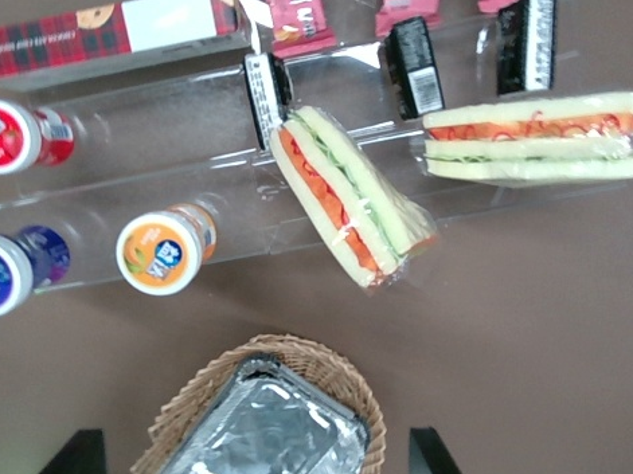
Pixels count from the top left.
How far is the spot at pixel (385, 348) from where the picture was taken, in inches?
The range from the camera to the spot at pixel (385, 348) is 23 in.
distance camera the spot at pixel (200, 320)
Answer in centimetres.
The spot at pixel (200, 320) has a depth from the camera of 58 cm.
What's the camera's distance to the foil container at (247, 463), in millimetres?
From the lens, the foil container at (247, 463) is about 547 mm away.
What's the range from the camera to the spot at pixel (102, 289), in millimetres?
In camera coordinates, the spot at pixel (102, 289) has a depth of 577 mm.
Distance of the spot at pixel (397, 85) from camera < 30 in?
Yep.
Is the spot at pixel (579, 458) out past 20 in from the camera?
Yep.
